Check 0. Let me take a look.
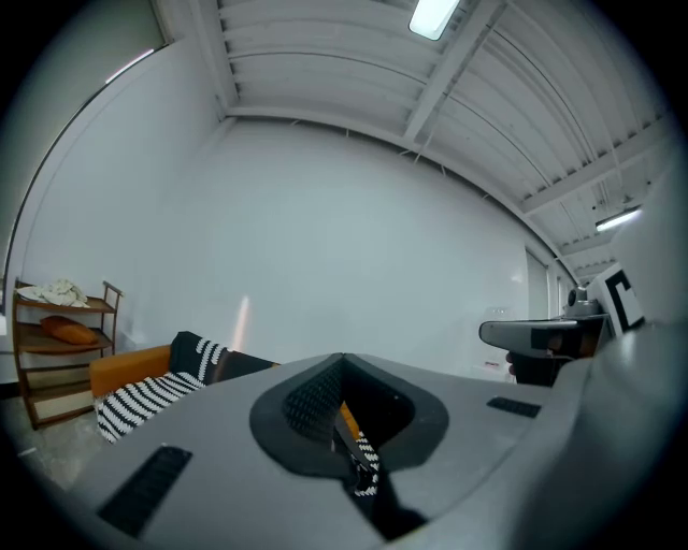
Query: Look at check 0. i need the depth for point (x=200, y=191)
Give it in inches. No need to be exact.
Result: Roughly 40 inches.
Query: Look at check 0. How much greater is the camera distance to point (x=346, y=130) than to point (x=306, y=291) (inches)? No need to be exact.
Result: 13 inches farther.
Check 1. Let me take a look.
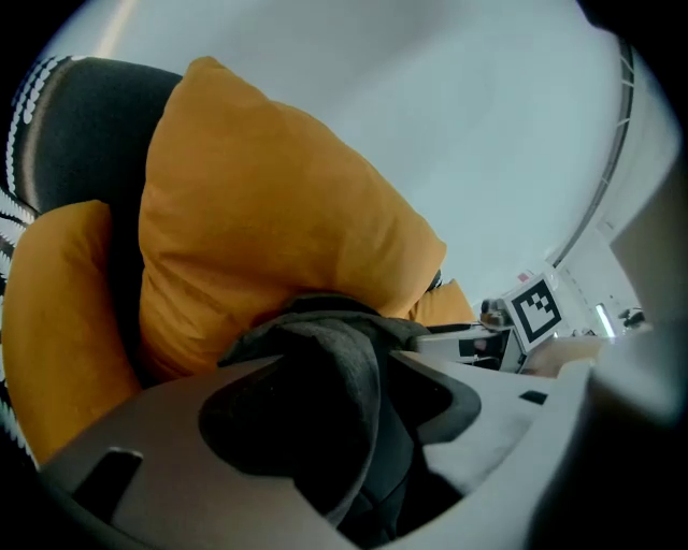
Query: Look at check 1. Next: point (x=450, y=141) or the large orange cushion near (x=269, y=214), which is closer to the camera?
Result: The large orange cushion near (x=269, y=214) is closest.
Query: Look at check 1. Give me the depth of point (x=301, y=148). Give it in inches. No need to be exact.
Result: I'd say 4 inches.
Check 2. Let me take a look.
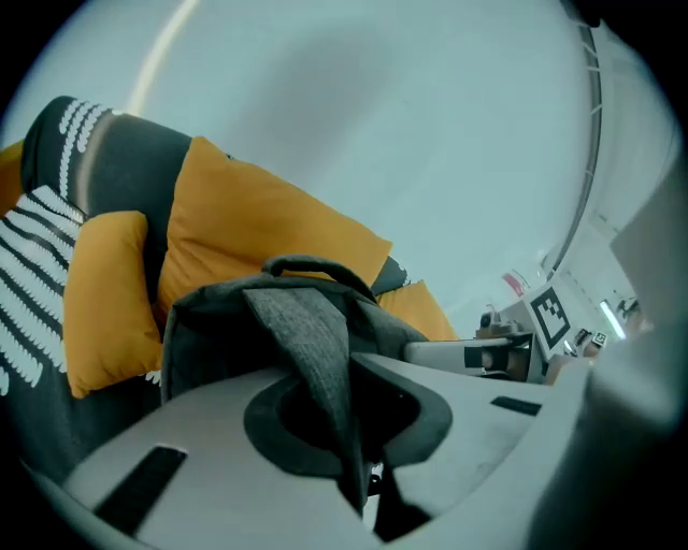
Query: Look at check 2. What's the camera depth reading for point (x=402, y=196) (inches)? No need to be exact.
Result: I'd estimate 18 inches.
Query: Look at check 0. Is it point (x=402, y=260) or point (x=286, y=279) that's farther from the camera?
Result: Point (x=402, y=260) is further away.
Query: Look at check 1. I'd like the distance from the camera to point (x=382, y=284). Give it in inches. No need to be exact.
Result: Close to 9 inches.
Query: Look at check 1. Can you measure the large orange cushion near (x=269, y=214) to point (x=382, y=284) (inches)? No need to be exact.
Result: Roughly 7 inches.
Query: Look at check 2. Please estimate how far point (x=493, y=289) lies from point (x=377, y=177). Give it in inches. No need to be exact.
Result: Just about 49 inches.
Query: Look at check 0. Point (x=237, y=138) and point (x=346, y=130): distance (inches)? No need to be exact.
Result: Just about 44 inches.
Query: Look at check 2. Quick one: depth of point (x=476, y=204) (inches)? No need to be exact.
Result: About 21 inches.
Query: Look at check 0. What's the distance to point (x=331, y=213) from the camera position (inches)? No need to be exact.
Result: That's 46 inches.
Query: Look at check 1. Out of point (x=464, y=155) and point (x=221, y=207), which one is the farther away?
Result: Point (x=464, y=155) is more distant.
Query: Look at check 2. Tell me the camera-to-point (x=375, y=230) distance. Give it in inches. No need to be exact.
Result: It's about 21 inches away.
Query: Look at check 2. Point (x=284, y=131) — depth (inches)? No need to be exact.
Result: Estimated at 11 inches.
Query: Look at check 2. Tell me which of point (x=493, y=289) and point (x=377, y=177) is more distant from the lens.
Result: Point (x=493, y=289), by depth.
